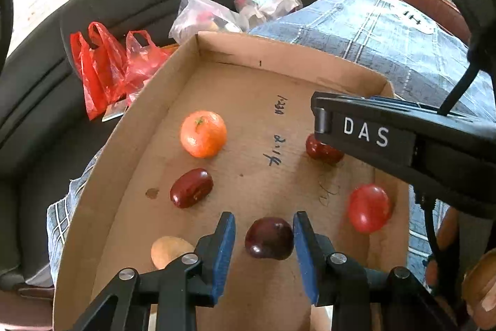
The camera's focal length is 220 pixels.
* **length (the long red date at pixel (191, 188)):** 3.1 centimetres
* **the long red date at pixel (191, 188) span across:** 2.0 centimetres
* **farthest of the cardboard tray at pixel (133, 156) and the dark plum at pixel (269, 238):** The cardboard tray
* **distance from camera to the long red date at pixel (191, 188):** 13.1 centimetres
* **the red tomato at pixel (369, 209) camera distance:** 12.7 centimetres
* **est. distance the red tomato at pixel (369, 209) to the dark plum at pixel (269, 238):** 6.8 centimetres
